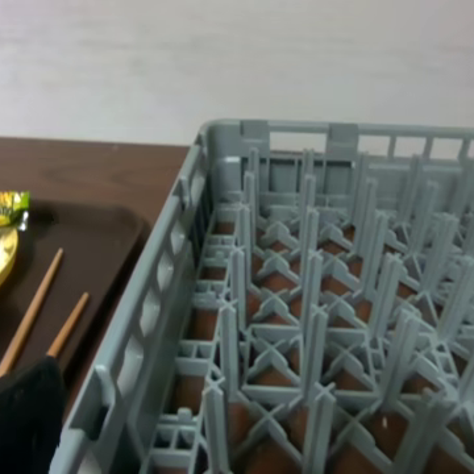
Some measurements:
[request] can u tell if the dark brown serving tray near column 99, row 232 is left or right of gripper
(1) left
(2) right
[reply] 1
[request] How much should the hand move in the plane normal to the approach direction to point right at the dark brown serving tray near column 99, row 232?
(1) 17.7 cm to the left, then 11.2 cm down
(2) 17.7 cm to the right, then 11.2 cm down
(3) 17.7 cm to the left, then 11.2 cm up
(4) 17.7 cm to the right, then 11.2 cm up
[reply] 1
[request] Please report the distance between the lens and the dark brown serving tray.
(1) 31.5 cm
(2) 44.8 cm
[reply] 2
